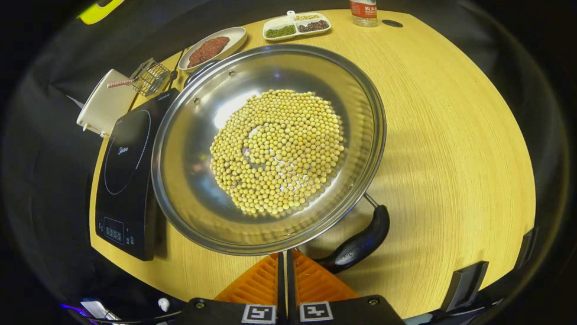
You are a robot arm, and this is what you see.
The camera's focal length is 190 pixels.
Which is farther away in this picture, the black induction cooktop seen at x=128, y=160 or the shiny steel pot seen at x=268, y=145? The black induction cooktop
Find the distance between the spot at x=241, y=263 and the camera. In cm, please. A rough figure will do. 20 cm
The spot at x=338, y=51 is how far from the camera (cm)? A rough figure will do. 28 cm
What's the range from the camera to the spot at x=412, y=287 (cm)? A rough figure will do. 13 cm
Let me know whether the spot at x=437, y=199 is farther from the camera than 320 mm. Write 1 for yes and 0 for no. 0
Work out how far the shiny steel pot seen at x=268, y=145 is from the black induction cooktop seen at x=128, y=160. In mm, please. 270 mm
